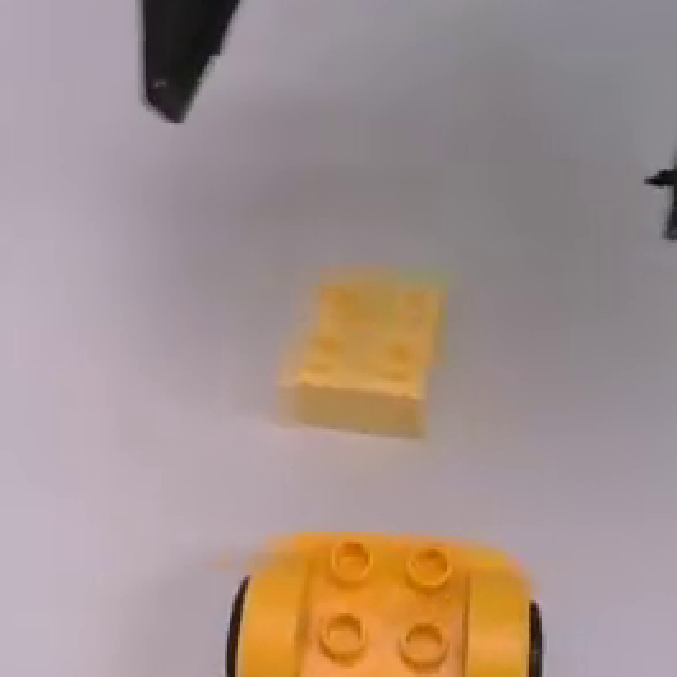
1. Does the loose block surpass 5cm in width? Answer in JSON.
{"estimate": false}
2. Give me the depth of the loose block. Give it in centimeters. Answer in JSON.
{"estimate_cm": 24.9}
